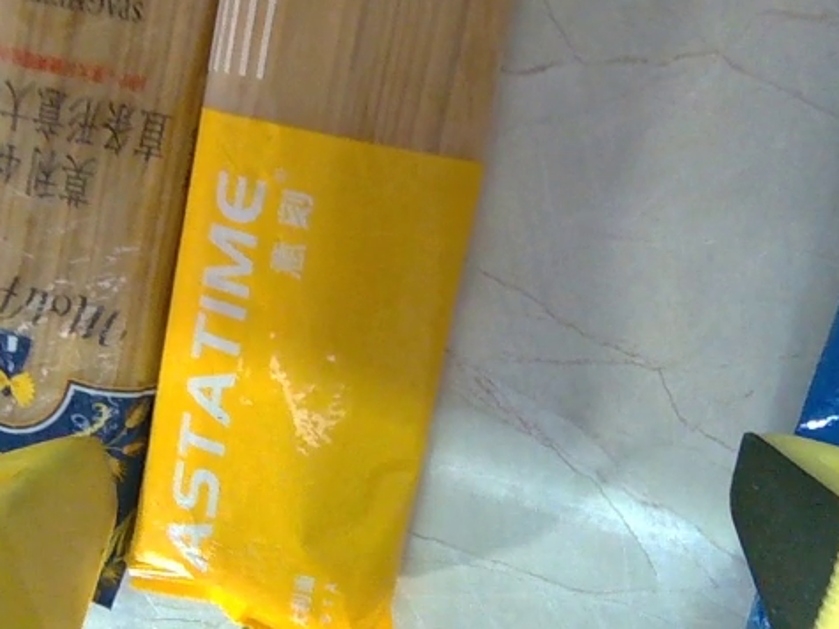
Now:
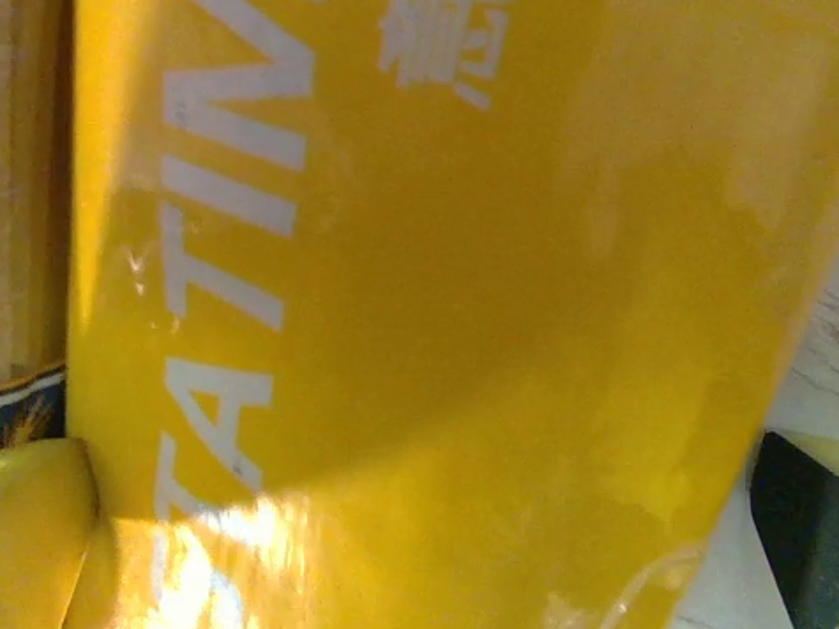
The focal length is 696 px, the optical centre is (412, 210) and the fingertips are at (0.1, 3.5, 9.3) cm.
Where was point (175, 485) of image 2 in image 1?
[190, 434]
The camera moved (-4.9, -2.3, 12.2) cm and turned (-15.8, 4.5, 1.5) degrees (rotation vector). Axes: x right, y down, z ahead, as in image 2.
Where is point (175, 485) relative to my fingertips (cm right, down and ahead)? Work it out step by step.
In image 1: (190, 434)
Lens distortion: small
With the camera's turn undone = (190, 434) rotated by (15.8, -4.5, -1.5) degrees = (144, 244)
Disparity in y = 244 - 485 = -241 px
Pixels from centre = 244 - 210 = 34 px
Depth = (focal length * move down - pixels from centre * move ahead) / disparity = (696 * (-2.3) - 34 * 12.2) / (-241) = (-1600.8 - 414.8) / (-241) = -2015.6 / (-241) = 8.4 cm
Right of the camera = (x - centre x) * depth / focal length = (175 - 412) * 8.4 / 696 = -2.9 cm
Down from the camera = (y - centre y) * depth / focal length = (485 - 210) * 8.4 / 696 = 3.3 cm
Offset = (right, down, depth) - fingertips = (-2.9, 3.3, 8.4) - (0.1, 3.5, 9.3) = (-3.0, -0.2, -0.9) cm
Would closing now pinch that exact spot? maybe
